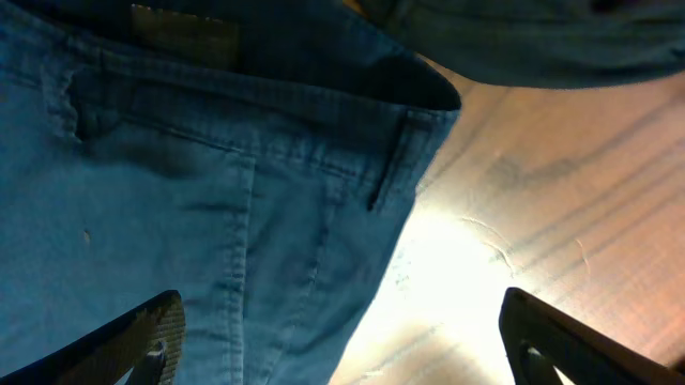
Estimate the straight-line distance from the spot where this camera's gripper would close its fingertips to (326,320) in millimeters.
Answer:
77

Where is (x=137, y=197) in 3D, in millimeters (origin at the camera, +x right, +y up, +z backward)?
(-82, -3, -140)

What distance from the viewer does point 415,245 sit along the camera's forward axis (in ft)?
0.563

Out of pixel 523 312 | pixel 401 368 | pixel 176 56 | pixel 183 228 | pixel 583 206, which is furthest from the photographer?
pixel 401 368

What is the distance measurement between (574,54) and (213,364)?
0.215 m

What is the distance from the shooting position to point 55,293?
0.153 meters

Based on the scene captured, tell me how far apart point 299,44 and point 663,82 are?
16.7 cm

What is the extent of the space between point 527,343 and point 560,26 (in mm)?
122

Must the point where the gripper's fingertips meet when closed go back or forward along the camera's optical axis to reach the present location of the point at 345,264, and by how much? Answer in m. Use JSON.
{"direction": "forward", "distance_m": 0.060}

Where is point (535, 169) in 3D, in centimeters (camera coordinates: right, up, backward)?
(9.4, 1.0, -16.6)

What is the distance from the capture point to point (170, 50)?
12.6 centimetres

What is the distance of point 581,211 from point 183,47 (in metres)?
0.198

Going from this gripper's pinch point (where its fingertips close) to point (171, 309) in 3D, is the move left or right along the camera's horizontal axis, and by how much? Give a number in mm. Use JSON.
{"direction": "left", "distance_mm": 43}

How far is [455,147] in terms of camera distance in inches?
6.21

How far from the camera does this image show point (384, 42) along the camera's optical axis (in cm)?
13.0

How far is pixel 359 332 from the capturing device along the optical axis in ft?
0.605

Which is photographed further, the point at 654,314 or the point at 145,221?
the point at 654,314

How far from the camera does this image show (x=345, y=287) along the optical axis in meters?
0.160

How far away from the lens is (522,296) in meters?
0.085

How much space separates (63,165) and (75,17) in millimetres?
54

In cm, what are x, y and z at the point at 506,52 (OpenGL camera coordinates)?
(6.8, 5.6, -13.9)

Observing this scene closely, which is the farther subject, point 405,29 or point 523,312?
point 405,29

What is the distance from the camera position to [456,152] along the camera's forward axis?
0.520 feet

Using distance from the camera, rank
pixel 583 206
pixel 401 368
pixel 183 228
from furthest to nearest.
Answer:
pixel 401 368, pixel 583 206, pixel 183 228

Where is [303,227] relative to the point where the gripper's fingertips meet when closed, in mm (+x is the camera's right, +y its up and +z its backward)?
(-15, 19, -54)

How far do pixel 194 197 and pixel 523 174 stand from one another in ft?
0.494

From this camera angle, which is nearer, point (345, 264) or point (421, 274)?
point (345, 264)
